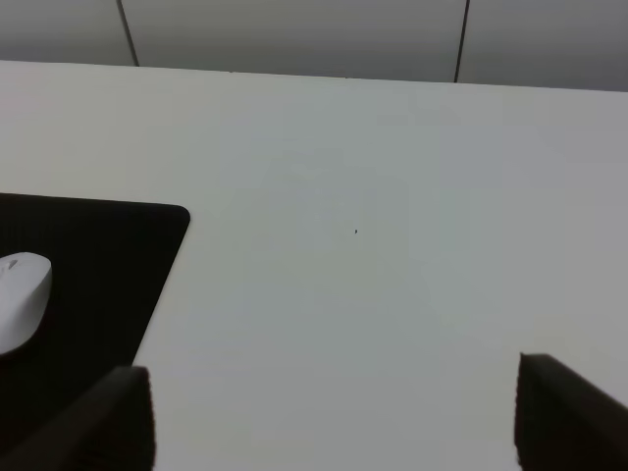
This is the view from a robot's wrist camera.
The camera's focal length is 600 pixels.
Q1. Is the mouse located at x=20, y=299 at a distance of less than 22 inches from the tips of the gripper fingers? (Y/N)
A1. Y

